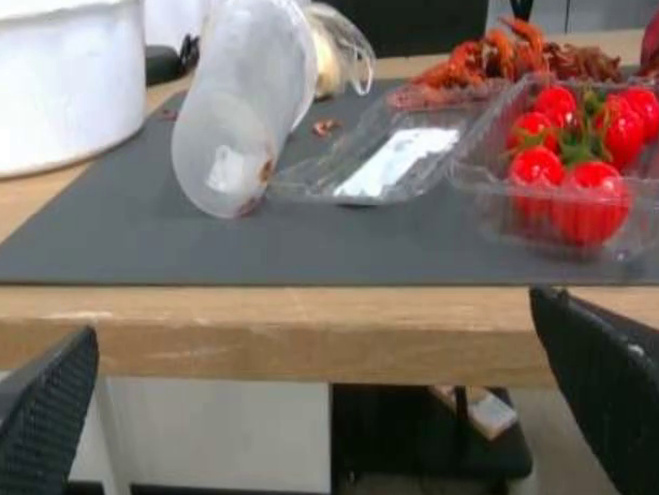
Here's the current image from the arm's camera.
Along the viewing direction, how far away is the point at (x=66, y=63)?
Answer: 366 mm
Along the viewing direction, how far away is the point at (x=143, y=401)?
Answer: 1071 mm
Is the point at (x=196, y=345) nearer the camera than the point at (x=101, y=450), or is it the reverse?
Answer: the point at (x=196, y=345)
